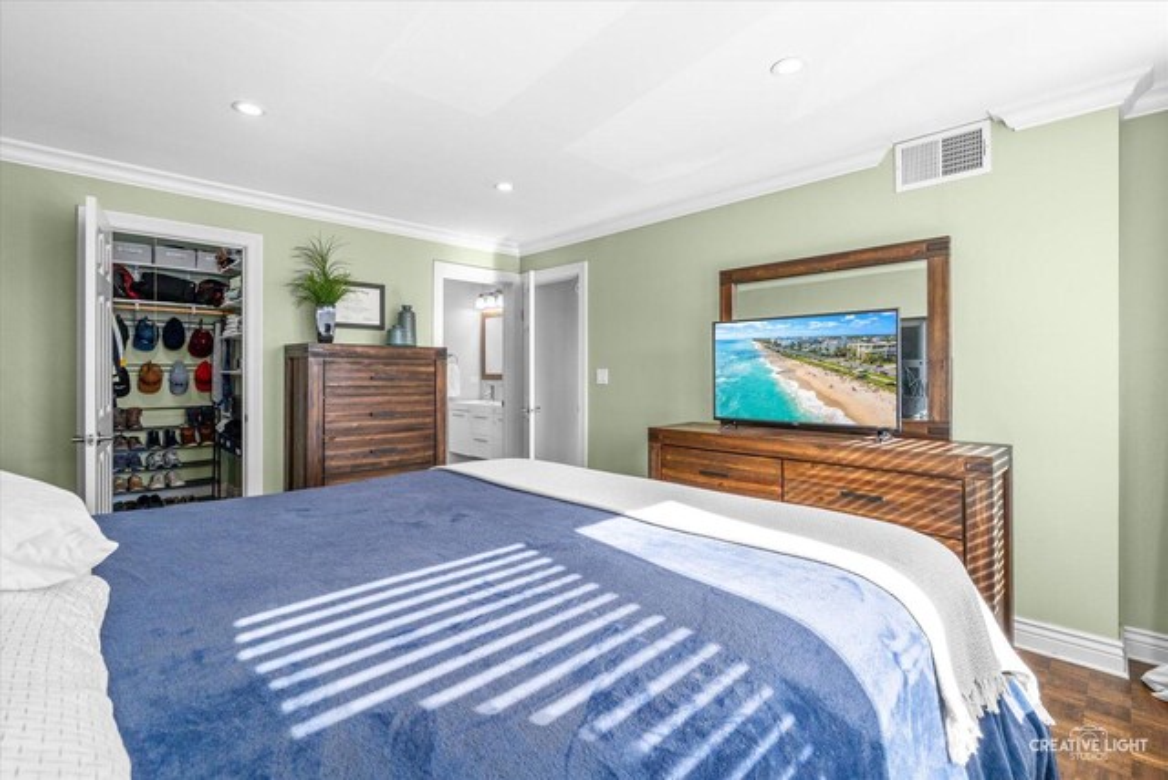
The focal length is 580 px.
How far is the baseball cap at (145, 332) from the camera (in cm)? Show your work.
Edge pixels: (145, 316), (145, 352)
Real size ~ 28.9 cm
Size in pixels = 352 - 316 = 36 px
Distance from the camera = focal length * real size / size in pixels = 580 * 28.9 / 36 = 465.6 cm
